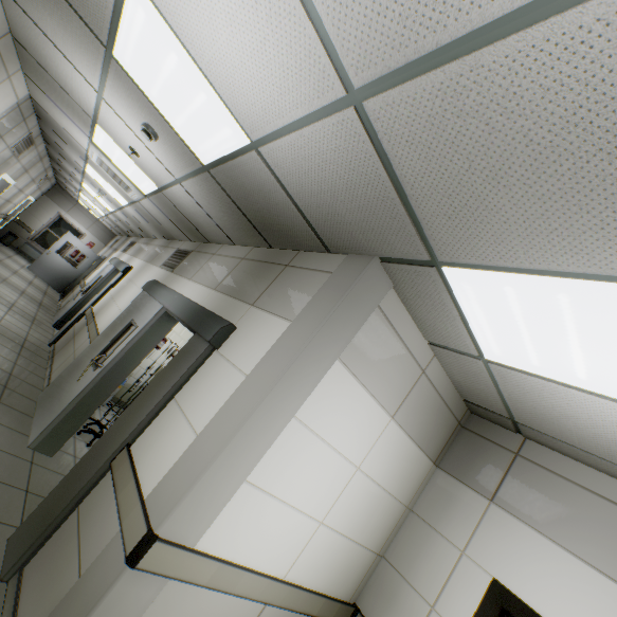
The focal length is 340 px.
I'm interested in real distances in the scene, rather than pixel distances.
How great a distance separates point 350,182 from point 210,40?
3.32ft

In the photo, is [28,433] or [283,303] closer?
[283,303]

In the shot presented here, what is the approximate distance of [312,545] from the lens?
260cm

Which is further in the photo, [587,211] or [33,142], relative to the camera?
[33,142]

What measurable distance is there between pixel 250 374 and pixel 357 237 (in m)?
1.19

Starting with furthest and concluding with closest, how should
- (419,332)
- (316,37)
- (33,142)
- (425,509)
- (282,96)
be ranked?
1. (33,142)
2. (425,509)
3. (419,332)
4. (282,96)
5. (316,37)

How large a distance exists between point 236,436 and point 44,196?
17.8 m

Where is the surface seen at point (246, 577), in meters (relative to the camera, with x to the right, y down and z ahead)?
(-0.42, 1.80, 2.22)

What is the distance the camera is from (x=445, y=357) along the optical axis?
2939mm

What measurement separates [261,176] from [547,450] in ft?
11.2

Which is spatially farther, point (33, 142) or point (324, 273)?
point (33, 142)

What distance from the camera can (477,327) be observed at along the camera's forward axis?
2241 millimetres

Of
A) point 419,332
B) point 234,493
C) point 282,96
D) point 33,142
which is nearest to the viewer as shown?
point 282,96

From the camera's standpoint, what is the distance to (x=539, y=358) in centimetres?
207

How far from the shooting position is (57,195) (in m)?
15.0

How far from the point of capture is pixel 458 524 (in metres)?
3.03

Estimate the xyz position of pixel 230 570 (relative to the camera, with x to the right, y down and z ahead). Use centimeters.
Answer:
(-50, 169, 213)

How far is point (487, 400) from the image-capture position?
3080mm

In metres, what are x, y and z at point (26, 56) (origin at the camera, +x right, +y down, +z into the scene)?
(-3.18, -2.85, 3.90)

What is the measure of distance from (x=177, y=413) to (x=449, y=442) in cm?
271

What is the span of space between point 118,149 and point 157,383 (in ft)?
11.0

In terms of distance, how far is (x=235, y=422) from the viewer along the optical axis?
205 cm

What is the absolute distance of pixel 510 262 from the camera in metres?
1.63
